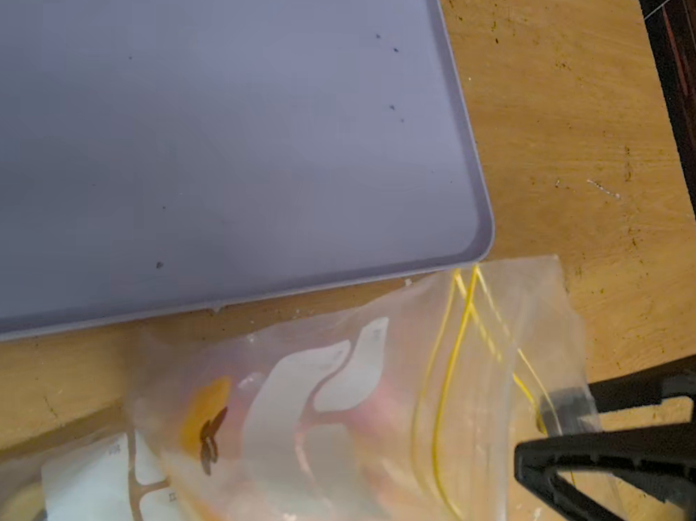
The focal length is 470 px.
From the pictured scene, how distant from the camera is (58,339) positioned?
259mm

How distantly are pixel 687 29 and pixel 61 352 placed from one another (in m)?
0.708

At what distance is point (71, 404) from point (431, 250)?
21.4 centimetres

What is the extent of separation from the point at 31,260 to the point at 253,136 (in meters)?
0.122

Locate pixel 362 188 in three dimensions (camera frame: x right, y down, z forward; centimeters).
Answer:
(1.3, -4.4, 33.7)

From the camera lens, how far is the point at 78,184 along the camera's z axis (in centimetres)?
27.8

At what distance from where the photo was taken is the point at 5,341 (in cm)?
25.1

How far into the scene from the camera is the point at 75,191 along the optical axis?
277 millimetres

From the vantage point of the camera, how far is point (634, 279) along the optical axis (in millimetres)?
440

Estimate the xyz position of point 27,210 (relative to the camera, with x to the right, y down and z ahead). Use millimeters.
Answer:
(-136, -18, 268)

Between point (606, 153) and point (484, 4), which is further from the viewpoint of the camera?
point (606, 153)

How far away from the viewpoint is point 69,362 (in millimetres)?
258

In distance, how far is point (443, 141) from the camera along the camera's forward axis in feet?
1.228

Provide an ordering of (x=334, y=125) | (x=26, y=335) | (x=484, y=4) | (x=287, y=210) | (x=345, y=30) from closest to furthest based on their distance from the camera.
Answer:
(x=26, y=335)
(x=287, y=210)
(x=334, y=125)
(x=345, y=30)
(x=484, y=4)

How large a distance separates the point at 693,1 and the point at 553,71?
0.278 meters

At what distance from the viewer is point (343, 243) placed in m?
0.322

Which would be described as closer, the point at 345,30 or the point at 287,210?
the point at 287,210

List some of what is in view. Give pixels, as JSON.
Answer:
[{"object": "bag", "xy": [381, 431]}]
